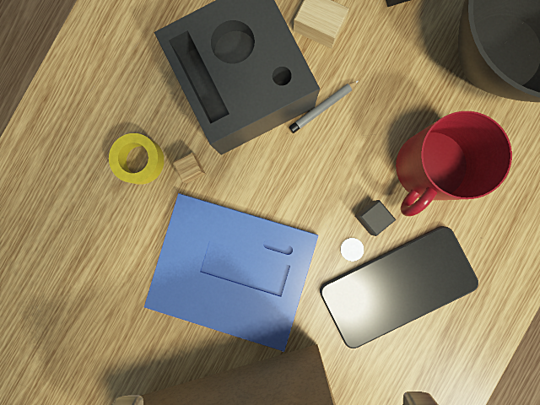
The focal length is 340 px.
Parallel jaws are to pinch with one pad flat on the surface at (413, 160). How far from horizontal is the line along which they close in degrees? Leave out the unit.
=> 1
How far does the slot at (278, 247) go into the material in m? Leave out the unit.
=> 0.005
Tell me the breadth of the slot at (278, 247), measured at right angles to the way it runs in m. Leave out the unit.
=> 0.010
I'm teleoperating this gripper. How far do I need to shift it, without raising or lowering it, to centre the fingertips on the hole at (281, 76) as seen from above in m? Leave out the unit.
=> 0.173
